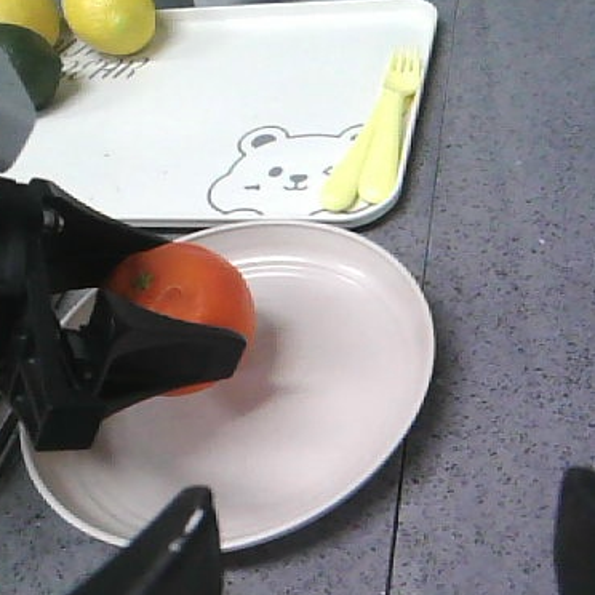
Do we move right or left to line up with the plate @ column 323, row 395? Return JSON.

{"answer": "left"}

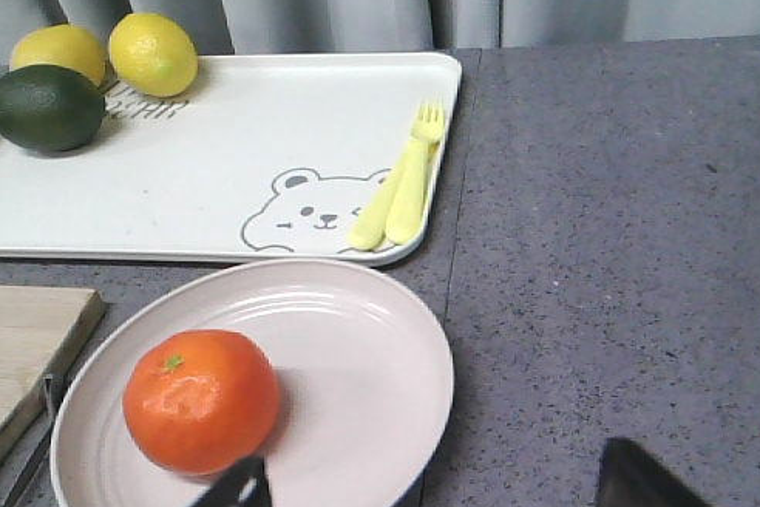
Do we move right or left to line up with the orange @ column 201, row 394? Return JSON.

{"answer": "left"}

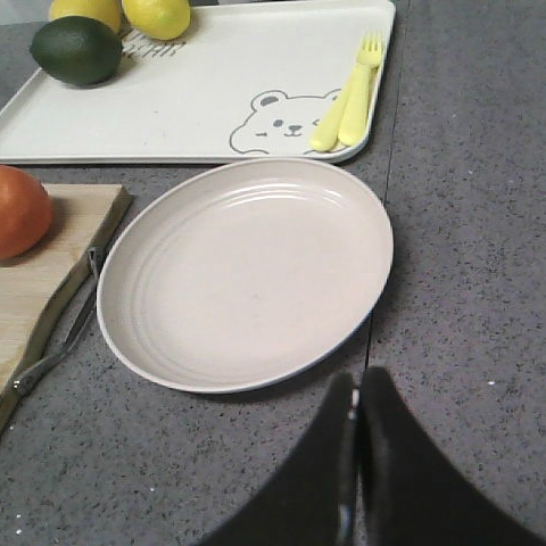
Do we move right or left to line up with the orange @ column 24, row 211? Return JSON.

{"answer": "left"}

